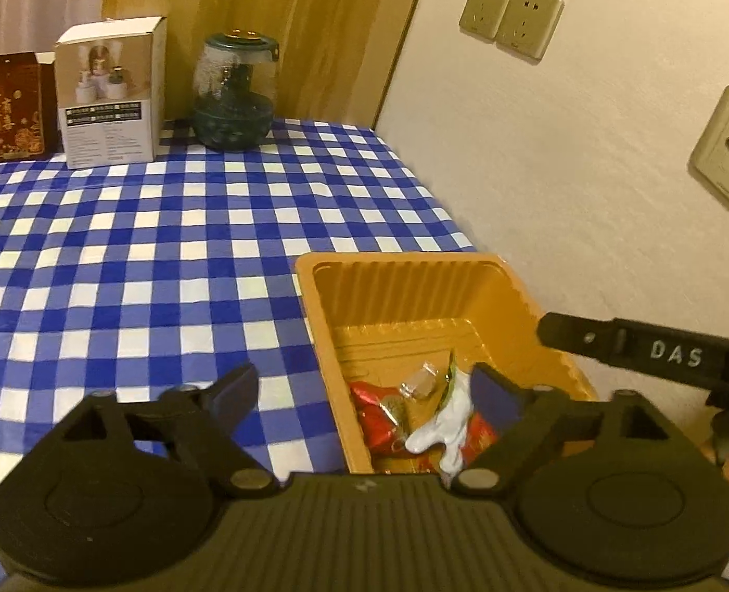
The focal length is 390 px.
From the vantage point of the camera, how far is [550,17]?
320mm

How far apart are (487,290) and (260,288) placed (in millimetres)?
224

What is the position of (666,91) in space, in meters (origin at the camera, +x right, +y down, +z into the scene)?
(0.276, -0.179, 0.234)

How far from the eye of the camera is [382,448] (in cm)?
25.5

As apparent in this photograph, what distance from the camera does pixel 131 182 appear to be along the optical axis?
412mm

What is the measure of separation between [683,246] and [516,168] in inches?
8.95

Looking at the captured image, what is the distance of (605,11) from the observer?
0.851ft

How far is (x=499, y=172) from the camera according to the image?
0.452m

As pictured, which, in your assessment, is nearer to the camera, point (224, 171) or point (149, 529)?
point (149, 529)

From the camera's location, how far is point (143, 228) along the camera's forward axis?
0.368 m

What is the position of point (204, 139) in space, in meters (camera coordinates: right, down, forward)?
(-0.231, -0.222, 0.492)

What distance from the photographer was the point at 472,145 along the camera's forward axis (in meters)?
0.486

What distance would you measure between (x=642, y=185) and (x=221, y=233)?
1.413ft

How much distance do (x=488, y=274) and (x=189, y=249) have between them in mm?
304

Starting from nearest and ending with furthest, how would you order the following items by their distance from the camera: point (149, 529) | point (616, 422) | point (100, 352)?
point (149, 529) → point (616, 422) → point (100, 352)

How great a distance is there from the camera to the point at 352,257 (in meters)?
0.320

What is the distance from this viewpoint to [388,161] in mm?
615

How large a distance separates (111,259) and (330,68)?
48.0cm

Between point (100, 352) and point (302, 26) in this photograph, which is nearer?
point (100, 352)

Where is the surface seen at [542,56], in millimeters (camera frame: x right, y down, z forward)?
(208, -273, 352)

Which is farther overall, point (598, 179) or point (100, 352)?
point (598, 179)

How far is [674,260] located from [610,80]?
0.617 feet

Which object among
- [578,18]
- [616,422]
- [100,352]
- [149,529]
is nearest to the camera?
[149,529]
